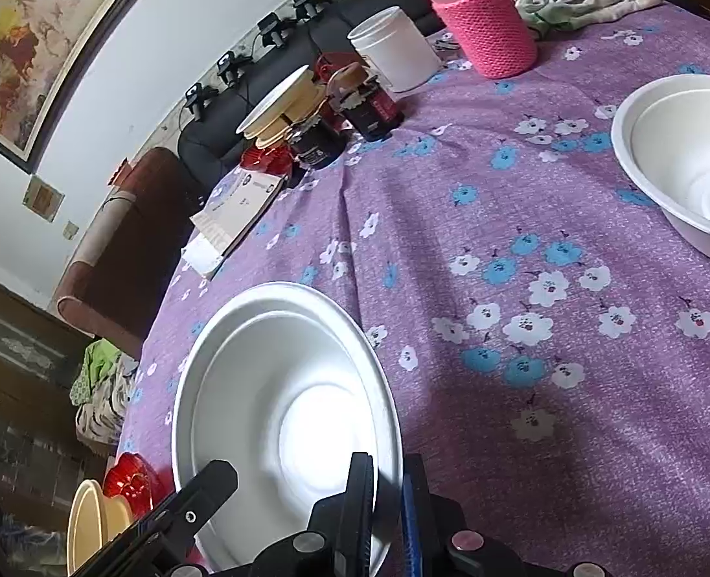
[request] Along the viewing direction, how far away is the point at 43,327? (Unit: inches) Number only.
[reply] 104.3
[request] Is the point at 361,318 in front of the large white bowl at 287,433, as seen from the camera? (yes/no)
[reply] no
[request] Estimate the distance from the camera to the point at 635,187. (Unit: inches) Number only.
[reply] 8.0
[request] What's the distance from my viewpoint to the point at 238,404? (Unit: inches) Number only.
[reply] 7.4
